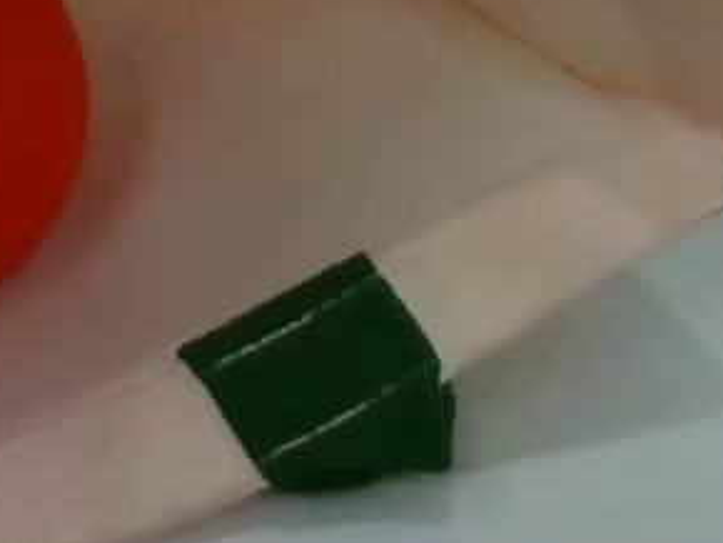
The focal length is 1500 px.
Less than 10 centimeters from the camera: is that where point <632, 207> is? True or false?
false
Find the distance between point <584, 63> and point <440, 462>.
about 11.2 centimeters
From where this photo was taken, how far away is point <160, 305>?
about 28.4 centimeters
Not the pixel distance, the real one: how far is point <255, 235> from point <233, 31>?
about 6.9 centimeters
